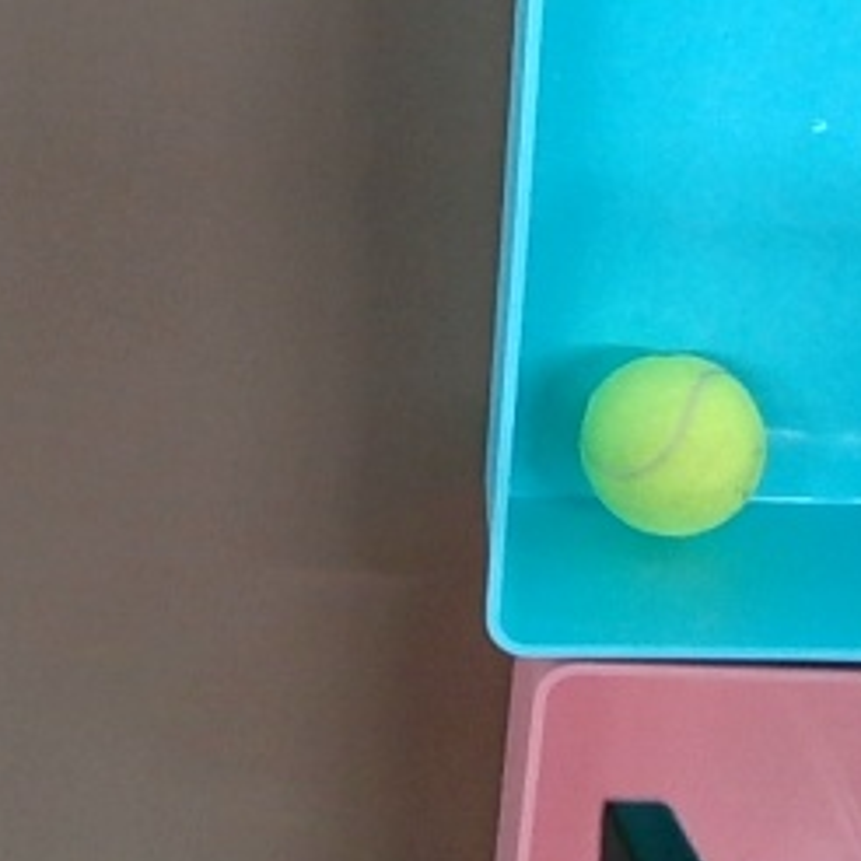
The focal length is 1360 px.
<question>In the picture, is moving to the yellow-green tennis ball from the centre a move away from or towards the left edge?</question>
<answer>away from</answer>
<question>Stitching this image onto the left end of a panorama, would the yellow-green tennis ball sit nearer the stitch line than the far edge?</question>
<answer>yes</answer>
